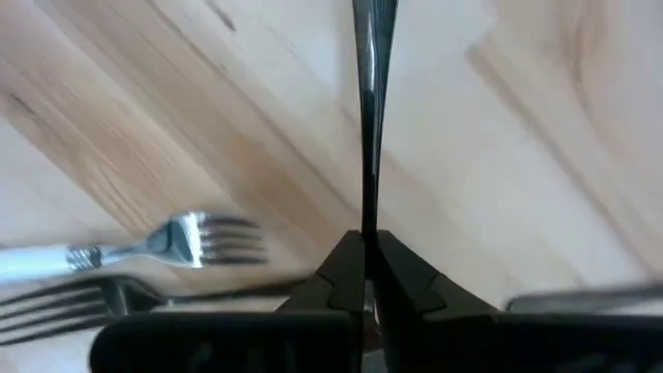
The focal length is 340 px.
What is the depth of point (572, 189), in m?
0.146
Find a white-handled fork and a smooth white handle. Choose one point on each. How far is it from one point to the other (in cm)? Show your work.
White-handled fork: at (203, 238), depth ≈ 14.6 cm
Smooth white handle: at (37, 262), depth ≈ 13.9 cm
Offset in the image plane ≈ 6.8 cm
Depth offset = 14.6 - 13.9 = 0.7 cm
Straight-line distance = sqrt(offset in the image plane^2 + depth offset^2) = sqrt(6.8^2 + 0.7^2) = 6.8 cm
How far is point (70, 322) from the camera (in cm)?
14.9
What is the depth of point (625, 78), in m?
0.140
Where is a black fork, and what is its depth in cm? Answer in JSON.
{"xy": [99, 299], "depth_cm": 14.7}
